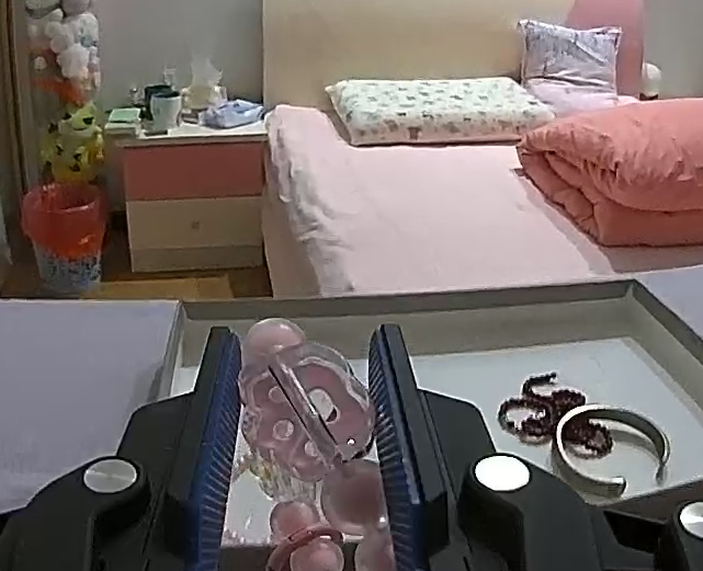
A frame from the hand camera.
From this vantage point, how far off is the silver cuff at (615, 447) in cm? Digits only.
34.2
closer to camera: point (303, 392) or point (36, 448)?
point (303, 392)
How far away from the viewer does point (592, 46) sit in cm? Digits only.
217.2
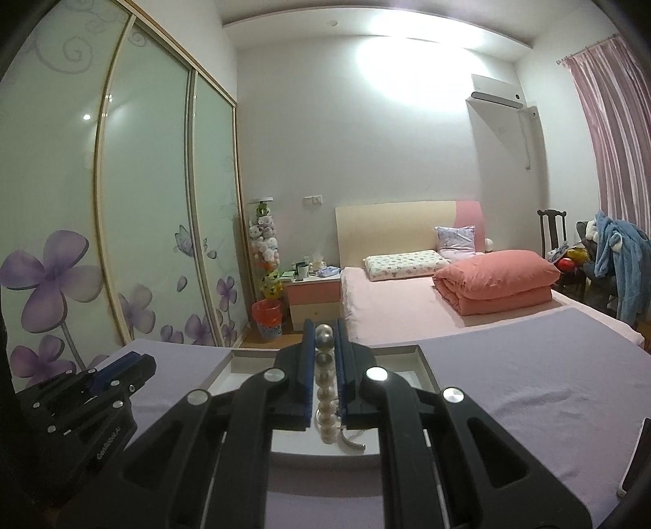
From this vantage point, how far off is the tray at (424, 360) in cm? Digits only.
32.0
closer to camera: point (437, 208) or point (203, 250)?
point (203, 250)
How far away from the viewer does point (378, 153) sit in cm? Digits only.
206.9
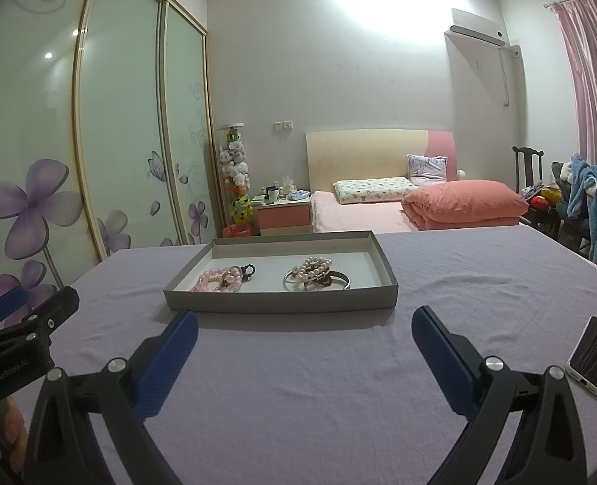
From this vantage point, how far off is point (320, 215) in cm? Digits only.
170.0
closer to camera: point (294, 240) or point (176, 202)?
point (294, 240)
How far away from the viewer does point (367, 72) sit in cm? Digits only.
192.4
